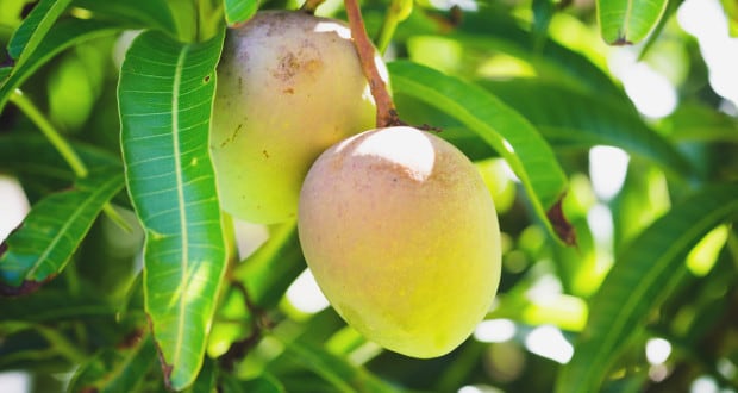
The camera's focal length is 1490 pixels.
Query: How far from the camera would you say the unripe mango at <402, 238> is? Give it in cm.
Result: Maybe 62.8 centimetres.
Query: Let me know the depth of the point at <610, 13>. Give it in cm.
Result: Estimated at 67.0 centimetres.
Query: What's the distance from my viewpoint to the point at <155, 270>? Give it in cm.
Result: The depth is 61.8 centimetres.
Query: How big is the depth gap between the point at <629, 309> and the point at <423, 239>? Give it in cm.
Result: Around 19.6 centimetres, I think.
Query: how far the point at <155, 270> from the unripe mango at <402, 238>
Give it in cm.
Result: They're about 10.4 centimetres apart.
